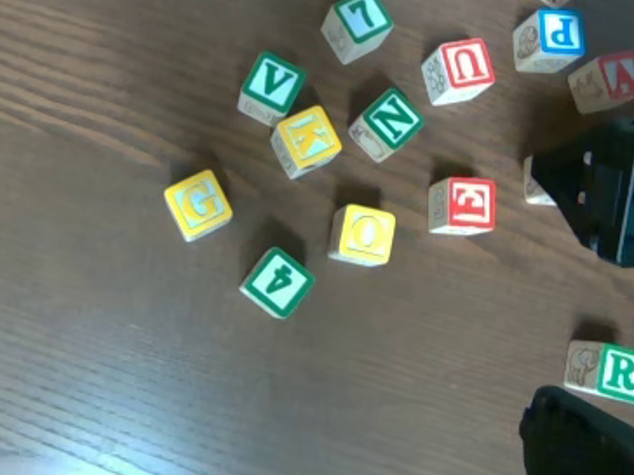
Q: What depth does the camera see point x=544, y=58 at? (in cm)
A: 38.1 centimetres
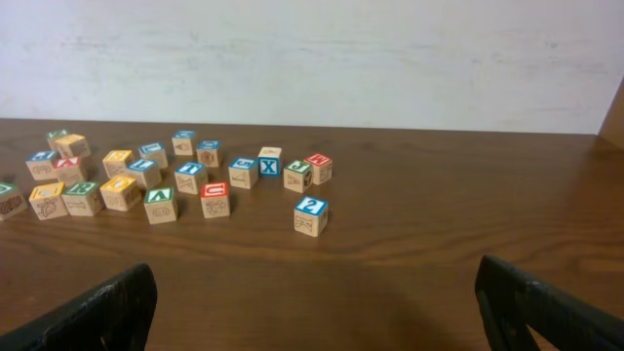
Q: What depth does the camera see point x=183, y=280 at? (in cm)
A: 29.9 centimetres
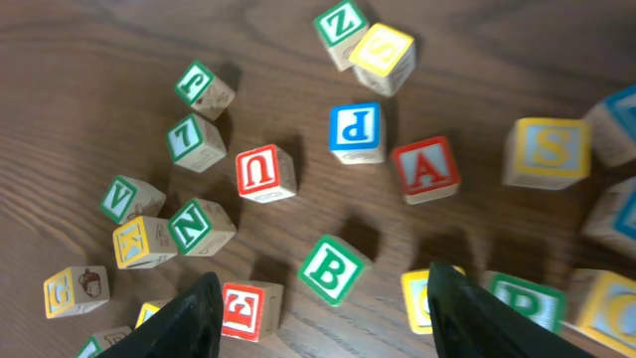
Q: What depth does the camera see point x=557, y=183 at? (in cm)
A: 16.7 centimetres
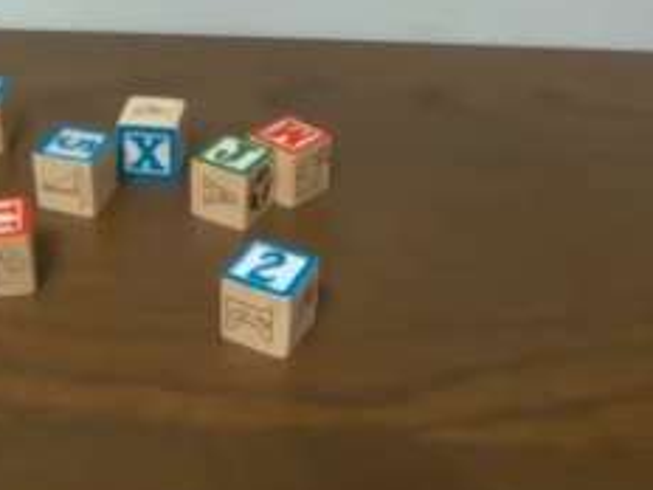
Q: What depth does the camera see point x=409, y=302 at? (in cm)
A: 39.3 centimetres
